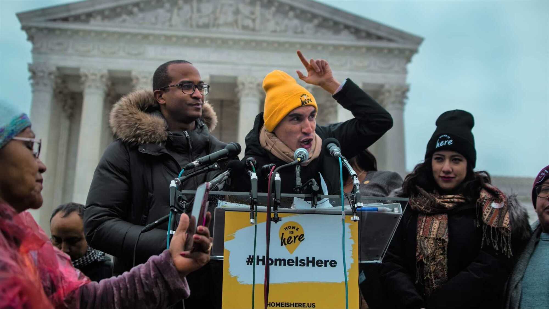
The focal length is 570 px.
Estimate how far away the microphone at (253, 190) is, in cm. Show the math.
Opposite edges: (250, 157), (255, 223)
Physical span parallel to the image plane ≈ 31.0 cm
Apparent span = √((255 - 250)² + (223 - 157)²) = 66 px
Depth = focal length × physical span / apparent span = 570 × 31.0 / 66 = 267.7 cm
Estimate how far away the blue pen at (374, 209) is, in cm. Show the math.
Opposite edges: (356, 208), (391, 209)
Physical span parallel to the image plane ≈ 16.8 cm
Apparent span = √((391 - 356)² + (209 - 208)²) = 35 px
Depth = focal length × physical span / apparent span = 570 × 16.8 / 35 = 273.6 cm
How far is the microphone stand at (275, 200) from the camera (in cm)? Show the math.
Opposite edges: (276, 172), (275, 222)
Physical span parallel to the image plane ≈ 23.5 cm
Apparent span = √((276 - 275)² + (222 - 172)²) = 50 px
Depth = focal length × physical span / apparent span = 570 × 23.5 / 50 = 267.9 cm
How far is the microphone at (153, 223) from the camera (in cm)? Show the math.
Opposite edges: (140, 232), (169, 217)
Physical span parallel to the image plane ≈ 17.2 cm
Apparent span = √((169 - 140)² + (232 - 217)²) = 33 px
Depth = focal length × physical span / apparent span = 570 × 17.2 / 33 = 297.1 cm
